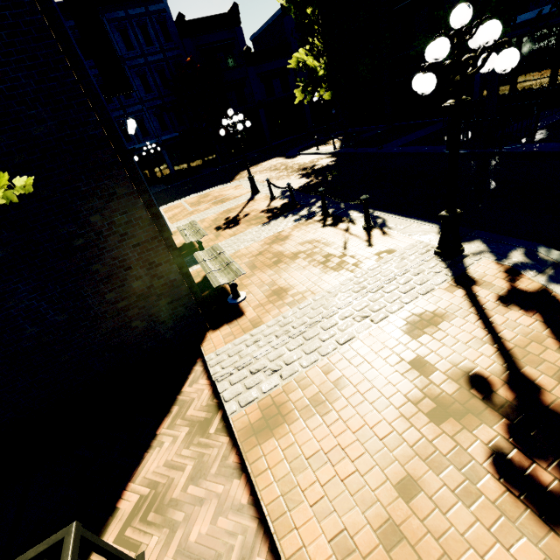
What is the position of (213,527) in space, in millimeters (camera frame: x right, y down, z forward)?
(-682, 2550, 2889)

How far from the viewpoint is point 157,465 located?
3613 mm

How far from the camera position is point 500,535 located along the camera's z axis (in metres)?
2.24

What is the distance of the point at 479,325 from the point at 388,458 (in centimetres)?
231

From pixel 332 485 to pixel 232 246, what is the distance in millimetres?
7089

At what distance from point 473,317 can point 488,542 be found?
8.80 ft

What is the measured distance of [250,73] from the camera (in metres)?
26.7

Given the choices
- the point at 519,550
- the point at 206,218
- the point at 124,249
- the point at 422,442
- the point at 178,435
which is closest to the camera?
the point at 519,550

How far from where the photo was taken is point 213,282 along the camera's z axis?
590cm

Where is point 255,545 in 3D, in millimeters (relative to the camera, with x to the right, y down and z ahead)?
(-230, 2538, 2676)

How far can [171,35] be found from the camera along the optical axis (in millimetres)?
23672

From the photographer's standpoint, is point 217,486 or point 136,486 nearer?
point 217,486

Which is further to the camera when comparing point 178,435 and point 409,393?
point 178,435

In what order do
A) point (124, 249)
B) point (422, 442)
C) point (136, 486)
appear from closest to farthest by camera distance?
point (422, 442) → point (136, 486) → point (124, 249)

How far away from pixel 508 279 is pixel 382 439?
11.3 ft

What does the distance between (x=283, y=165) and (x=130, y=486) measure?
18.8 meters

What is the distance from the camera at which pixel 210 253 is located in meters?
7.41

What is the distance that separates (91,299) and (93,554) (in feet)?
10.2

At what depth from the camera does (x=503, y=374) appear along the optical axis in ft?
10.8

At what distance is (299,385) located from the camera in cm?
390

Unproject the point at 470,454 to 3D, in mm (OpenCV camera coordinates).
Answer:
(1856, 1702, 2730)

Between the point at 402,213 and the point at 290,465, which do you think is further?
the point at 402,213

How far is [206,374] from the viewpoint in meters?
4.73
